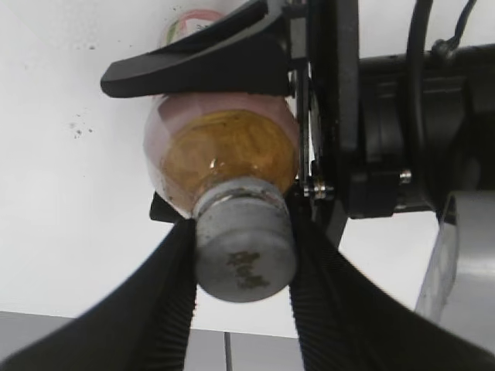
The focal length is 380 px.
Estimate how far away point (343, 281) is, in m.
0.08
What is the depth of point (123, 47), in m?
0.28
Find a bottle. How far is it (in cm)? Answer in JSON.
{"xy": [228, 151], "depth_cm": 12.4}
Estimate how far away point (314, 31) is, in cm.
12.7
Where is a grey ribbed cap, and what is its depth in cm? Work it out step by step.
Pixel: (244, 248)
Edges: (244, 178), (246, 302)
Size in pixels = sqrt((246 - 244)^2 + (302 - 178)^2) = 124 px
Real size ≈ 3.6 cm
Distance from the camera = focal length * real size / size in pixels = 380 * 3.6 / 124 = 11.0 cm
